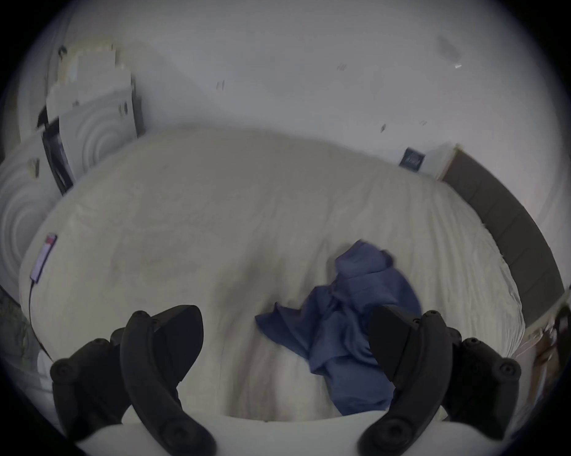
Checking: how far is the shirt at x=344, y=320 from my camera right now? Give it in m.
Estimated at 0.184 meters.
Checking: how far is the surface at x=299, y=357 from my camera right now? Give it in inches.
7.6 inches or so.
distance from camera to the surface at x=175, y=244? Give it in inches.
Approximately 11.0 inches.
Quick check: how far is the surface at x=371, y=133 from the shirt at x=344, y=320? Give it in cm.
Straight line: 108.0 centimeters.
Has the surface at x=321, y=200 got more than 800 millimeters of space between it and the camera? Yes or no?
no
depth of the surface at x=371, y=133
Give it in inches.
About 34.9 inches.
